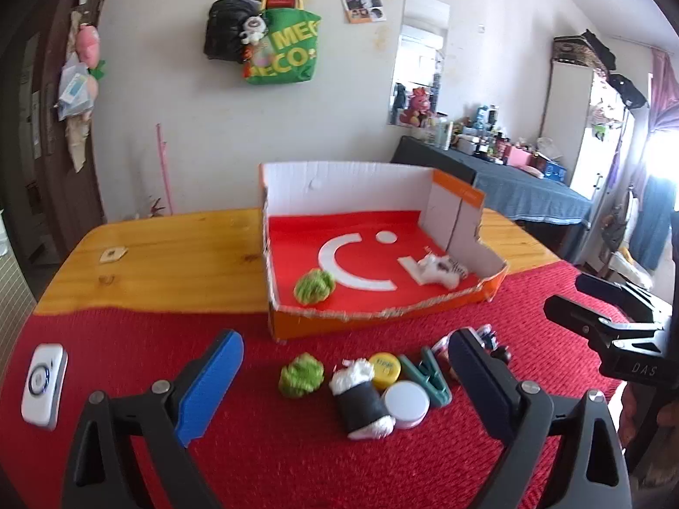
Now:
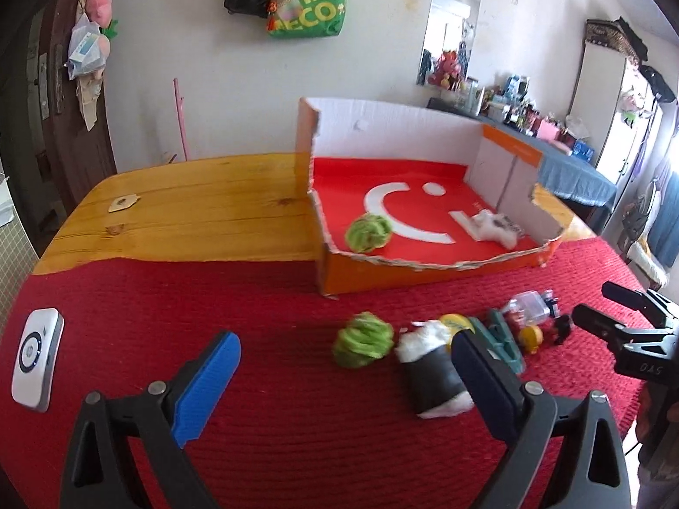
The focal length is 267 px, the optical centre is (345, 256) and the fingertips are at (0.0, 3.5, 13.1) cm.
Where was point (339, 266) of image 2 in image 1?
[282, 319]
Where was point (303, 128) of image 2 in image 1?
[259, 196]
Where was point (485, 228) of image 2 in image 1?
[427, 272]
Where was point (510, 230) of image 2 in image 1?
[453, 272]
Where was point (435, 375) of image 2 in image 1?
[360, 404]
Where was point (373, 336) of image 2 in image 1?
[308, 373]
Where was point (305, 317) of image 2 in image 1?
[259, 358]
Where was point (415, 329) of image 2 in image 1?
[350, 367]
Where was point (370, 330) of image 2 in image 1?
[305, 369]
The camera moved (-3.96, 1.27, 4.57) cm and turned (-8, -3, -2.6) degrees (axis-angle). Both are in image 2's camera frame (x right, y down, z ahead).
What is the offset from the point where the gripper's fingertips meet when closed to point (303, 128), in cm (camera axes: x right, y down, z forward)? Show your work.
In image 1: (259, 196)
Lens distortion: small
With the camera's turn undone = (259, 196) rotated by (8, 3, 2.6) degrees = (275, 153)
Shift in x = 275 - 303 = -28 px
Pixels from centre = 275 - 345 = -70 px
Depth = (focal length * move right - pixels from centre * move ahead) / shift = (267 * (-3.96) - (-70) * 4.57) / (-28) = (-1057.32 - (-319.9)) / (-28) = -737.42 / (-28) = 26.3 cm
Right of the camera ~ -4.6 cm
Down from the camera ~ -13.8 cm
Offset = (right, down, depth) - fingertips = (-4.6, -13.8, 26.3) - (0.0, 3.5, 13.1) = (-4.6, -17.3, 13.2) cm
Between the fingers? no
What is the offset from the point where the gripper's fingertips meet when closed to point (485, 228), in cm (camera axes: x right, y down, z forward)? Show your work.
In image 1: (427, 272)
Lens distortion: too large to triangulate
Estimated depth ~ 28.1 cm
Right of the camera ~ 16.3 cm
Down from the camera ~ -3.3 cm
Offset = (right, down, depth) - fingertips = (16.3, -3.3, 28.1) - (0.0, 3.5, 13.1) = (16.3, -6.8, 15.0) cm
Between the fingers? no
